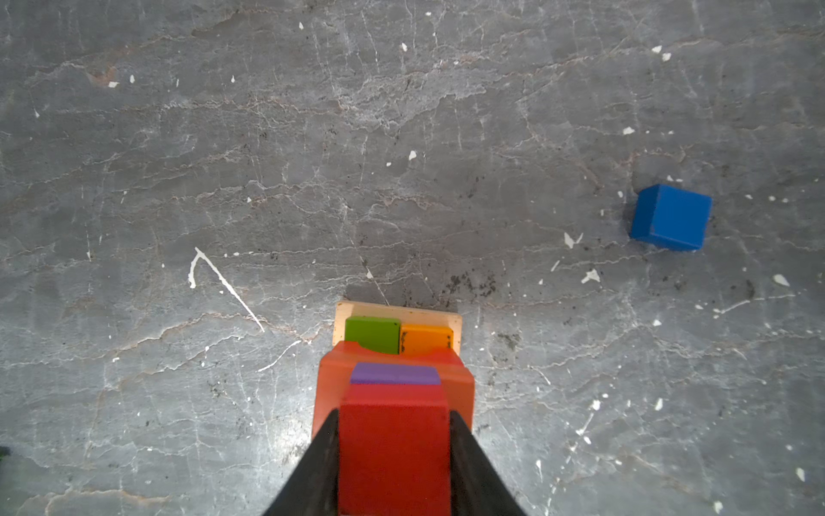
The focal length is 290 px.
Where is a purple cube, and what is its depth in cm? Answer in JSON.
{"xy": [395, 374], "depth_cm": 10.1}
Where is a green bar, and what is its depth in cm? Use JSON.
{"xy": [373, 332], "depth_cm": 15.4}
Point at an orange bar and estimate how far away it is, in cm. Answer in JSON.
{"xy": [426, 336], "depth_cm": 15.3}
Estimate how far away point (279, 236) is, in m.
0.19
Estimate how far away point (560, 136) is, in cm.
18.5
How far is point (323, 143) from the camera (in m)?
0.19
